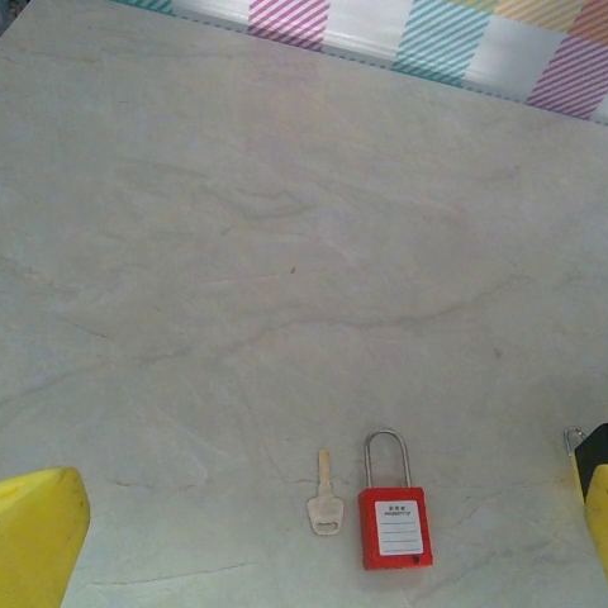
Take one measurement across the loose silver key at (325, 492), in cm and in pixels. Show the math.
Actual size ≈ 5.2 cm
Endpoints: (325, 450), (325, 535)
Apparent size = 535 − 450 = 85 px
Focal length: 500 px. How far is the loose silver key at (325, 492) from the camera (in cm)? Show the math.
Depth = focal length × actual size / apparent size = 500 × 5.2 / 85 = 30.6 cm
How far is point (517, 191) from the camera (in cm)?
51.3
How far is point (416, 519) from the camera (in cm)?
30.4
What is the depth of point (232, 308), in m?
0.377
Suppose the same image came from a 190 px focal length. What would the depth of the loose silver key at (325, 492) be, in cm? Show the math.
Depth = focal length × actual size / apparent size = 190 × 5.2 / 85 = 11.6 cm
